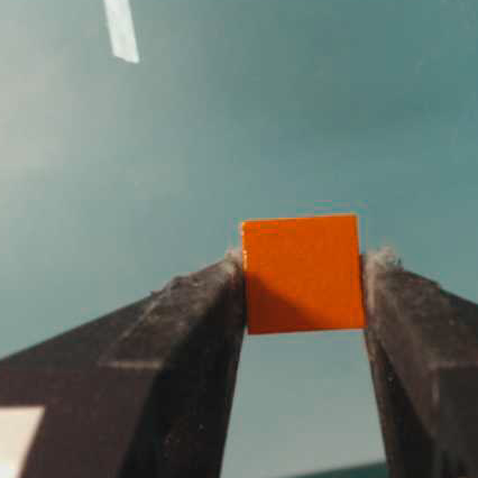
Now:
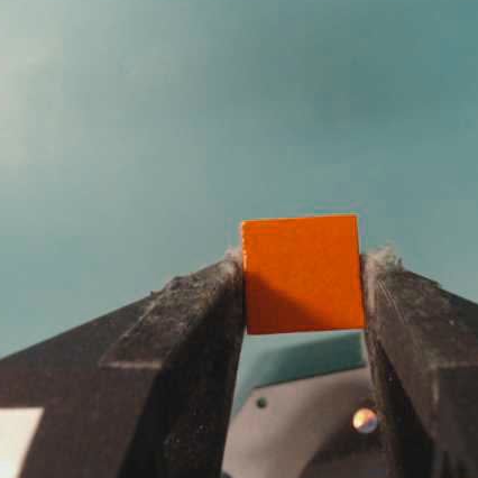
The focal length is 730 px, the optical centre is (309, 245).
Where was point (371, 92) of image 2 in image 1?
[385, 214]
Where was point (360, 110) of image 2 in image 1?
[373, 232]
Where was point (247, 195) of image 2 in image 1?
hidden
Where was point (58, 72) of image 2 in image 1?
[57, 179]
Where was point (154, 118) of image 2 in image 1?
[156, 232]
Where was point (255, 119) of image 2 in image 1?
hidden
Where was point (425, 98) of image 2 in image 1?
[441, 222]
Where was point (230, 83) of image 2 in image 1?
[237, 198]
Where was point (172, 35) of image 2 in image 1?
[178, 145]
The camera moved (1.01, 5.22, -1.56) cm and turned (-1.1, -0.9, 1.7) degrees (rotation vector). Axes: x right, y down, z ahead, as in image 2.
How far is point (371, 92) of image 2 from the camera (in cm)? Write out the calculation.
Match in image 1: (385, 214)
Lens distortion: small
With the camera's turn undone = (385, 214) rotated by (1.1, 0.9, -1.7) degrees = (396, 197)
Shift in y = 197 - 92 = 105 px
Pixels from centre = 197 - 245 = -48 px
Depth = (focal length * move down - pixels from centre * move ahead) / shift = (730 * 5.22 - (-48) * (-1.56)) / 105 = (3810.6 - 74.88) / 105 = 3735.72 / 105 = 35.6 cm
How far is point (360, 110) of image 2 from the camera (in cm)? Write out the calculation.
Match in image 1: (373, 232)
Lens distortion: small
With the camera's turn undone = (373, 232) rotated by (1.1, 0.9, -1.7) degrees = (384, 216)
Shift in y = 216 - 110 = 106 px
Pixels from centre = 216 - 245 = -29 px
Depth = (focal length * move down - pixels from centre * move ahead) / shift = (730 * 5.22 - (-29) * (-1.56)) / 106 = (3810.6 - 45.24) / 106 = 3765.36 / 106 = 35.5 cm
